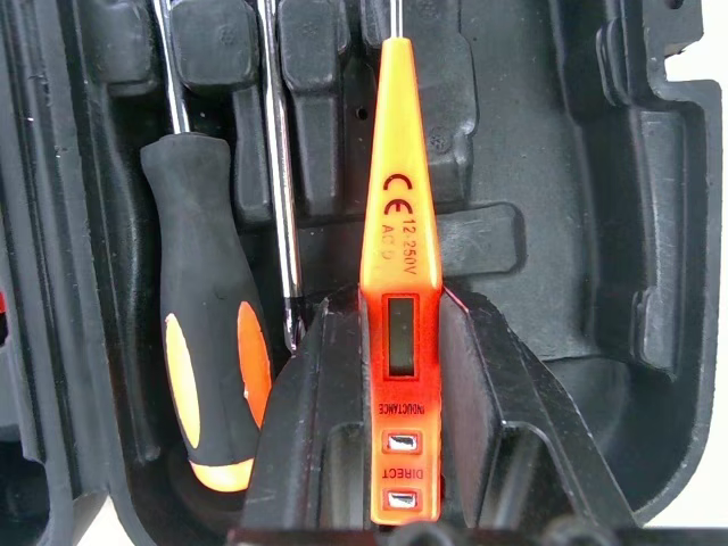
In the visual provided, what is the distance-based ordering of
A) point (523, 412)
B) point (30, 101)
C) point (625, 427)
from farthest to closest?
point (625, 427) > point (30, 101) > point (523, 412)

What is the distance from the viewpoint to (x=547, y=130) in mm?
113

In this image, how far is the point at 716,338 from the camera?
97 millimetres

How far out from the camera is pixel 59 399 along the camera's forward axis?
0.09 metres

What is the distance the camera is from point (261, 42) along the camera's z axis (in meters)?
0.10

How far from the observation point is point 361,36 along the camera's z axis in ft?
0.33

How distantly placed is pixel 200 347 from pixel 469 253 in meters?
0.07

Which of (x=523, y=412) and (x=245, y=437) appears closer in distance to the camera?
(x=523, y=412)

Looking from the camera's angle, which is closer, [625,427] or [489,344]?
[489,344]

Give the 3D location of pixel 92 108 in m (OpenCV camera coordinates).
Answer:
(-0.057, -0.035, 0.094)

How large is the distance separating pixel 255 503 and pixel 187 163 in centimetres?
7.2

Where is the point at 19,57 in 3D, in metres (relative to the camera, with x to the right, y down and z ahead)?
(-0.066, -0.043, 0.086)

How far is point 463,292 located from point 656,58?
6.6 centimetres

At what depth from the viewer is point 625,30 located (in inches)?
3.82

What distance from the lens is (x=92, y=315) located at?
9.1 cm

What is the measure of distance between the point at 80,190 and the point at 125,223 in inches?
0.42

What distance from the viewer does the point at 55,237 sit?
90 mm

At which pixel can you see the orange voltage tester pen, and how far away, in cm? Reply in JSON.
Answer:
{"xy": [393, 262], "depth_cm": 8.8}
